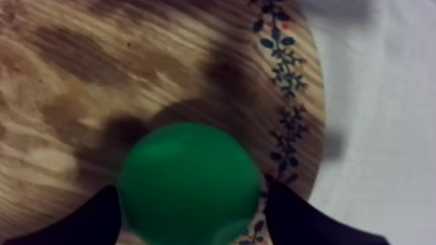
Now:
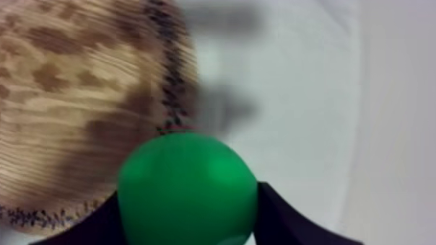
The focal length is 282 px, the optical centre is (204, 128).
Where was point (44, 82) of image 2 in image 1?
[58, 126]
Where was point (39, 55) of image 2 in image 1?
[51, 78]
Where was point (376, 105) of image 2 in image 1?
out of view
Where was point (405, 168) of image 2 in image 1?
out of view
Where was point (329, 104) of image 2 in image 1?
out of view
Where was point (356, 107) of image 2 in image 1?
out of view
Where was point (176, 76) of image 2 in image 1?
[290, 153]
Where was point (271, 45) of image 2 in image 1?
[420, 112]
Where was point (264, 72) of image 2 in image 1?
[403, 151]
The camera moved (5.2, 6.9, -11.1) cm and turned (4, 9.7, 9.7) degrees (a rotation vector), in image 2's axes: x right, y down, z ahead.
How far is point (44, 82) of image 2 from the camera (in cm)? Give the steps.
In image 1: (58, 126)
Lens distortion: too large to triangulate
Estimated depth ~ 23.8 cm
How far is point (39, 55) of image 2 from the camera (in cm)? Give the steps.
In image 1: (51, 78)
Lens distortion: too large to triangulate
Estimated depth ~ 23.2 cm
